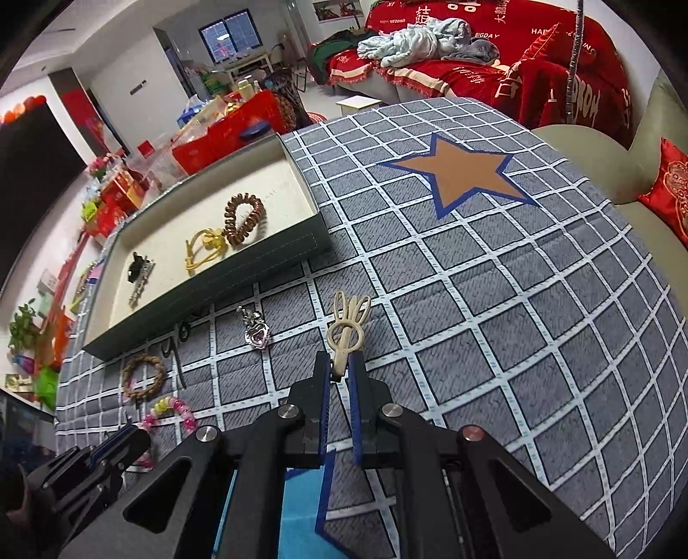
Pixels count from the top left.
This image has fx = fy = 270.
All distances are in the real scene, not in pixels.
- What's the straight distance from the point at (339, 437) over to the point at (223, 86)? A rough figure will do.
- ~639cm
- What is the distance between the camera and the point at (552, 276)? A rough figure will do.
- ~14cm
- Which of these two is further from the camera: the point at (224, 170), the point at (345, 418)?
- the point at (224, 170)
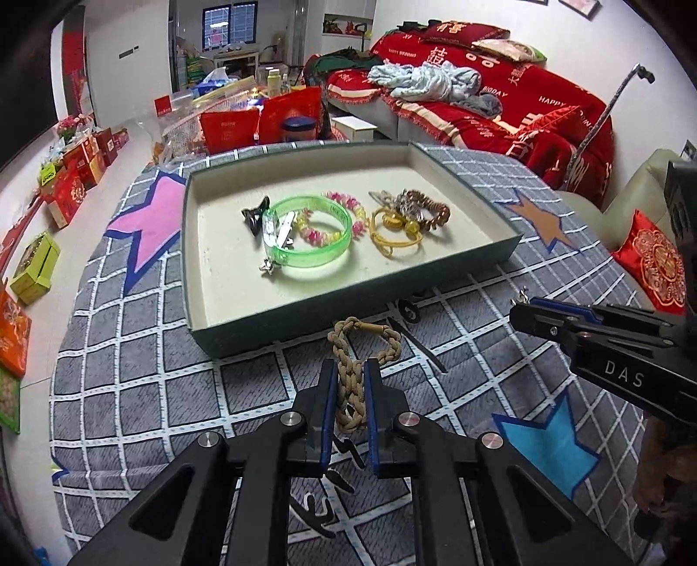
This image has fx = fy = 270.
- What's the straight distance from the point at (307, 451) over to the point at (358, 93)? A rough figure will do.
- ~206cm
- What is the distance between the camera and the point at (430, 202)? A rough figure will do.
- ~26cm
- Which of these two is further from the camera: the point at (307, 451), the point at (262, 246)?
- the point at (262, 246)
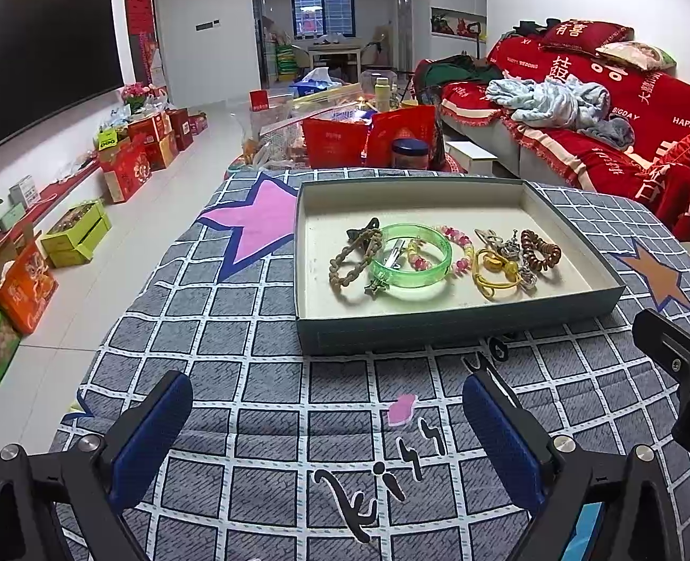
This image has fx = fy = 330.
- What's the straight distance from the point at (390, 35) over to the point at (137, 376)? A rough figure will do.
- ~650cm
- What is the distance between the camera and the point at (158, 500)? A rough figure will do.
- ~14cm
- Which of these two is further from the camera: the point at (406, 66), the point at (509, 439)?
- the point at (406, 66)
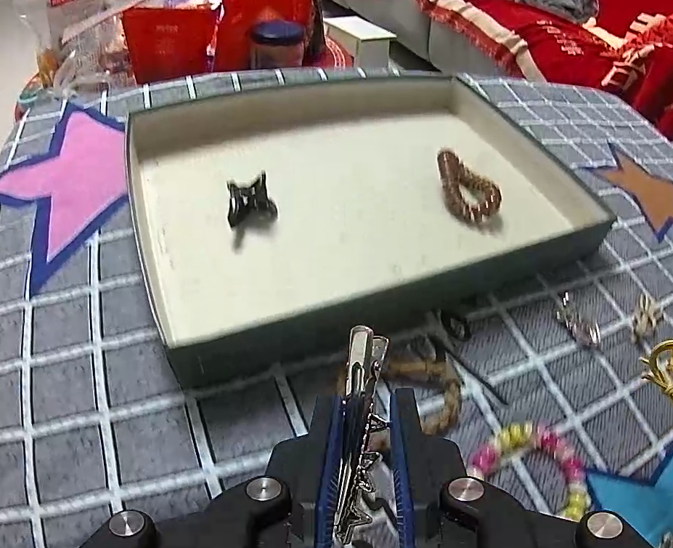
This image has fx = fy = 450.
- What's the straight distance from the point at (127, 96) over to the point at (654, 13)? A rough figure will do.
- ~168cm
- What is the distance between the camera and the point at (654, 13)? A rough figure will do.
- ~109cm
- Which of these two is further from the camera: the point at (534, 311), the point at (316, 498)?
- the point at (534, 311)
